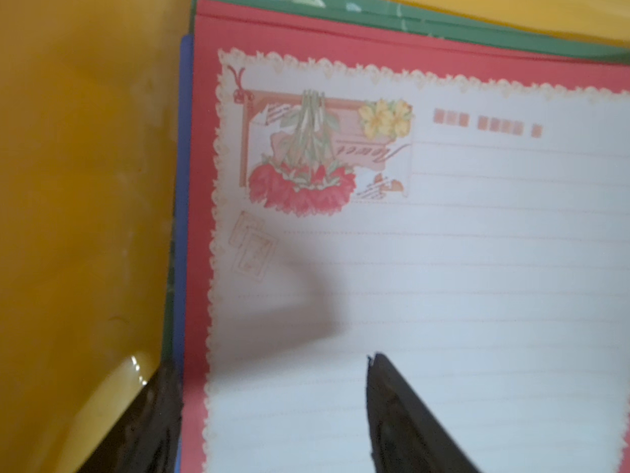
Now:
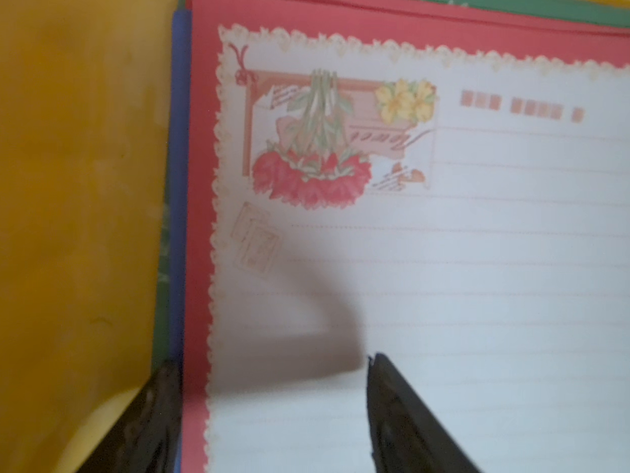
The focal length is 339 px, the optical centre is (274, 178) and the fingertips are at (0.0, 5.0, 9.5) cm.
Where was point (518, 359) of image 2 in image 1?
[497, 355]
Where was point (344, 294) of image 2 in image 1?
[332, 294]
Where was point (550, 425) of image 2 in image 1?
[528, 418]
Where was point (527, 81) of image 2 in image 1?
[491, 101]
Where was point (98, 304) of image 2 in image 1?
[116, 304]
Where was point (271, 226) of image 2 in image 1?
[265, 233]
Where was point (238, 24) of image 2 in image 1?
[236, 49]
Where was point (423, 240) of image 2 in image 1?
[403, 244]
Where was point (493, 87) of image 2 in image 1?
[461, 106]
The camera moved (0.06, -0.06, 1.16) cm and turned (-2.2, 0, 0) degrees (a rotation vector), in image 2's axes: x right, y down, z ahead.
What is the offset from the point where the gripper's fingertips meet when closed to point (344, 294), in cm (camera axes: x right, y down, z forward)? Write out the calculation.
Same point in image 1: (332, 294)
Lens distortion: small
With the camera's turn undone = (332, 294) rotated by (2.2, 0, 0) degrees = (331, 280)
Shift in y = 280 - 294 = -14 px
Pixels from centre = 280 - 178 = 102 px
Depth = (focal length · move down - pixels from centre · move ahead) / shift = (339 · (-0.06) - 102 · 1.16) / (-14) = (-20.34 - 118.32) / (-14) = -138.66 / (-14) = 9.9 cm
Right of the camera ≈ 2.0 cm
Down from the camera ≈ 3.1 cm
From the fingertips = (right, down, depth) - fingertips = (2.0, 3.1, 9.9) - (0.0, 5.0, 9.5) = (2.0, -1.9, 0.4) cm
Would the fingertips close on that exact spot? maybe
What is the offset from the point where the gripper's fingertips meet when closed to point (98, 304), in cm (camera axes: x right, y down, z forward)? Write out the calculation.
Same point in image 1: (116, 304)
Lens distortion: small
With the camera's turn undone = (116, 304) rotated by (2.2, 0, 0) degrees = (118, 289)
Shift in x = 118 - 98 = 20 px
Pixels from centre = 118 - 274 = -156 px
Depth = (focal length · move right - pixels from centre · move ahead) / shift = (339 · 0.06 - (-156) · 1.16) / 20 = (20.34 - (-180.96)) / 20 = 201.3 / 20 = 10.1 cm
Right of the camera ≈ -5.2 cm
Down from the camera ≈ 3.5 cm
From the fingertips = (right, down, depth) - fingertips = (-5.2, 3.5, 10.1) - (0.0, 5.0, 9.5) = (-5.2, -1.5, 0.6) cm
Would the fingertips close on that exact spot? no
